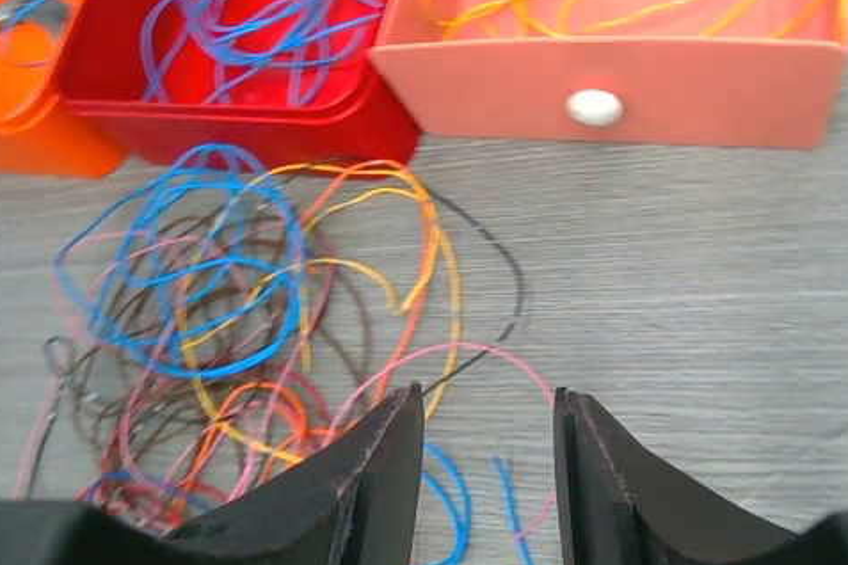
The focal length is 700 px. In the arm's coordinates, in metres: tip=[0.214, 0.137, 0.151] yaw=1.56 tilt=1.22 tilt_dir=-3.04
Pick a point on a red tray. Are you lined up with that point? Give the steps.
Red tray: at (354, 121)
Where the gripper would land if lowered vertically: (600, 485)
Error right in the image ≈ -0.093 m
Error up in the image ≈ 0.153 m
Image right, in the arm's axes = (cos(yaw), sin(yaw)) = (cos(1.56), sin(1.56)) = (0.011, 1.000)
Image up, in the arm's axes = (-sin(yaw), cos(yaw)) = (-1.000, 0.011)
Move = error right · image right + error up · image up = -0.093 · (0.011, 1.000) + 0.153 · (-1.000, 0.011) = (-0.154, -0.091) m
Goal = tip + move = (0.214, 0.137) + (-0.154, -0.091) = (0.060, 0.046) m
Distance to move = √((-0.154)² + (-0.091)²) = 0.179 m
Lined up (within 0.02 m)? 0.179 ≥ 0.02, so no
